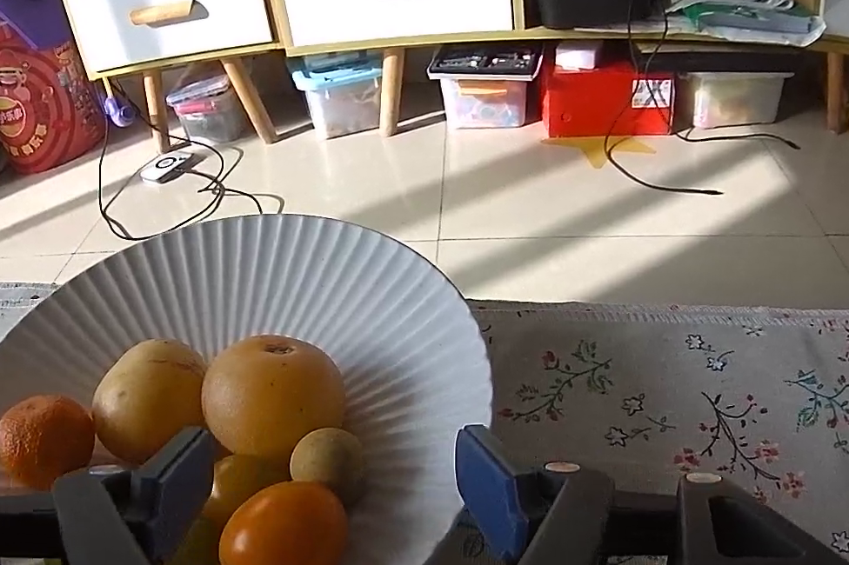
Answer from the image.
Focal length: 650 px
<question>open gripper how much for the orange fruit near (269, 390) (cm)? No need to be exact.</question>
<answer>approximately 5cm</answer>
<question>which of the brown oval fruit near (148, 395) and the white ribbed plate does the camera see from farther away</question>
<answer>the white ribbed plate</answer>
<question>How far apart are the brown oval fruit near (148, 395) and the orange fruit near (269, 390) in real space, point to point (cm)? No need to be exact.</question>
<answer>approximately 5cm</answer>
